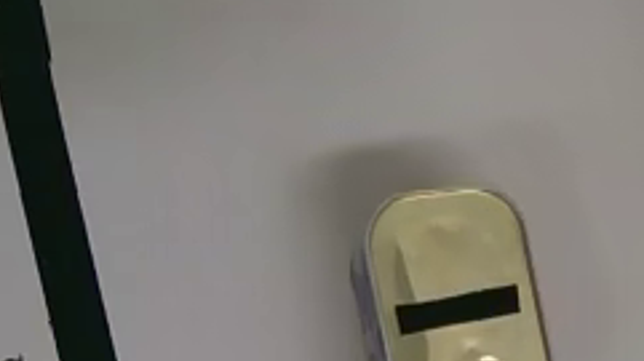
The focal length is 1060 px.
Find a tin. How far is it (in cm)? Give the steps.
Pixel: (463, 351)
Opposite edges: (367, 353), (543, 320)
Apparent size = √((543 − 367)² + (353 − 320)²) = 179 px
Actual size ≈ 6.0 cm
Depth = focal length × actual size ÷ apparent size = 1060 × 6.0 ÷ 179 = 35.5 cm
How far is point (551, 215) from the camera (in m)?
0.416
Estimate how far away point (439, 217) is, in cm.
35.3
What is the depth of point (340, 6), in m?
0.402
